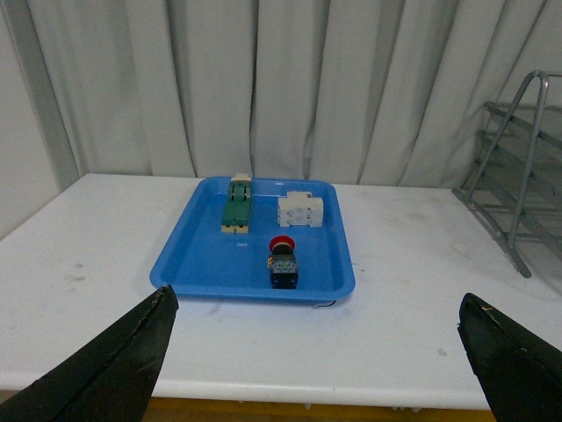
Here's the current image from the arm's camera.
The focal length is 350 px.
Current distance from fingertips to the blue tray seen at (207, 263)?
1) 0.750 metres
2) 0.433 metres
2) 0.433 metres
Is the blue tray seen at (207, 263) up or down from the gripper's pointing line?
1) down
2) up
1) down
